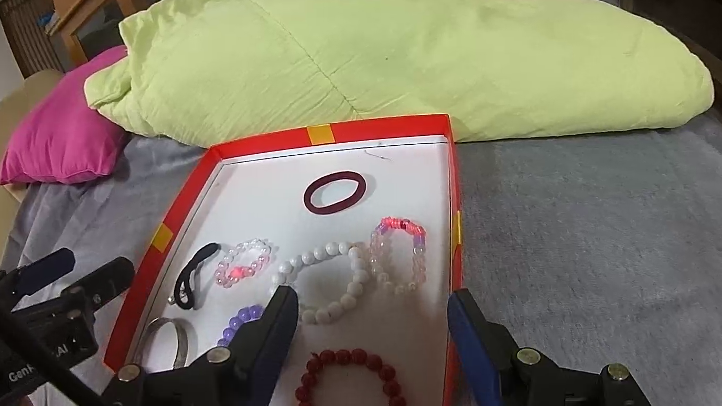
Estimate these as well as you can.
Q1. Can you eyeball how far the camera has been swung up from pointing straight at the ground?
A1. 47°

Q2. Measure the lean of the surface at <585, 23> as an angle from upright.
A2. 77°

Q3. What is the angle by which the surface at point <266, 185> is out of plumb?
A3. 88°

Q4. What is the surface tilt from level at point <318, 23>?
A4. 37°

